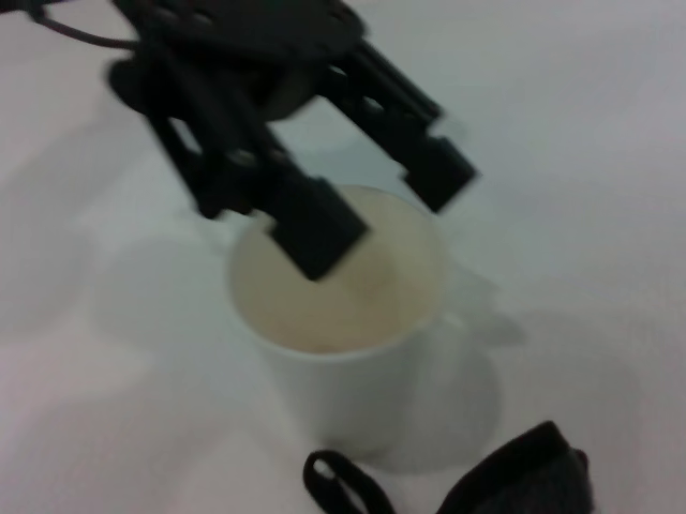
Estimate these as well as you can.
### Report the point-to-point distance between the point at 149,398 and the point at 91,386. Use centimetres.
about 2.6 cm

### Between the point at 149,398 and the point at 4,267, which is nearer the lens?
the point at 149,398

### Checking: how far is the point at 91,386 from my camera right now in centimetres?
about 27.5 cm

